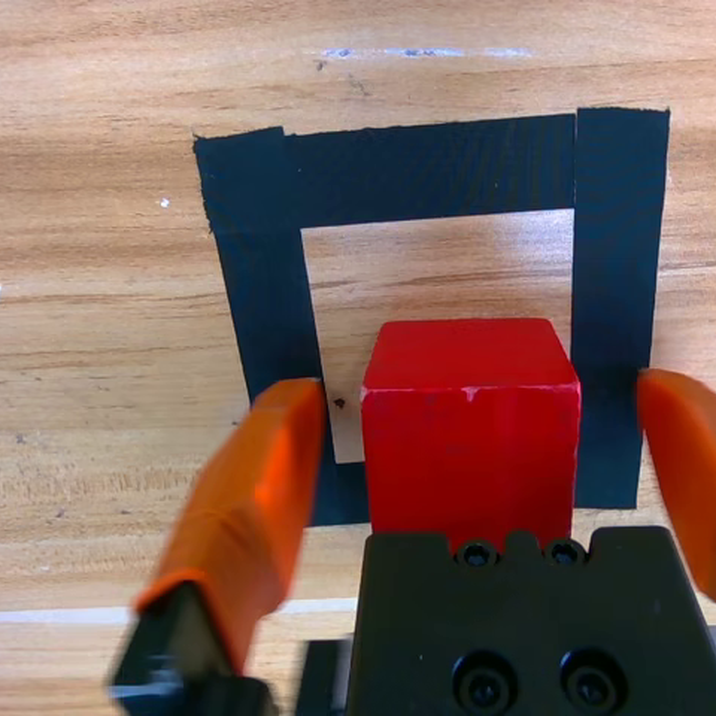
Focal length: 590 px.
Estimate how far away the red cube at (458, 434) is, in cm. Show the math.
True size ≈ 4.0 cm
Endpoints: (363, 438), (578, 430)
Size in the image = √((578 − 363)² + (438 − 430)²) = 215 px
Depth = focal length × true size / size in the image = 590 × 4.0 / 215 = 11.0 cm
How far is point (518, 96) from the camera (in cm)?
12.3
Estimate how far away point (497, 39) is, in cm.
11.9
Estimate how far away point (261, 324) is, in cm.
14.3
